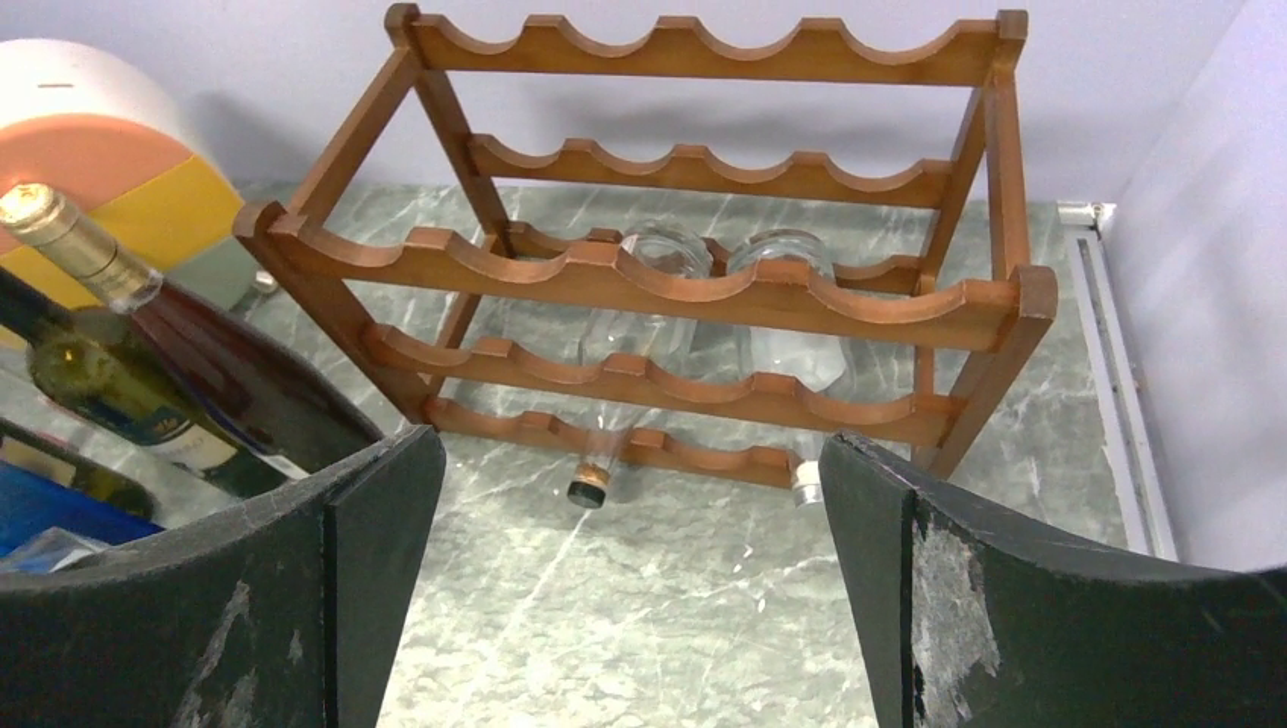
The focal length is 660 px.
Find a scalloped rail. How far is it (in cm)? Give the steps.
Pixel: (806, 178)
Edges: (468, 150), (944, 185)
Size in pixels = sqrt((944 - 468)^2 + (185 - 150)^2) = 477 px
True size ≈ 39.2 cm
Distance from the camera = focal length * true size / size in pixels = 660 * 39.2 / 477 = 54.2 cm
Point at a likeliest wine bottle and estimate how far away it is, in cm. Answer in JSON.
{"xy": [266, 395], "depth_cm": 44.6}
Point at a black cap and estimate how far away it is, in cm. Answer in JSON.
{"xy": [588, 493], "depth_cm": 48.4}
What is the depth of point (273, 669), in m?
0.085
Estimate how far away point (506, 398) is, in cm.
60.5
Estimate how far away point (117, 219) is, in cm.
55.9
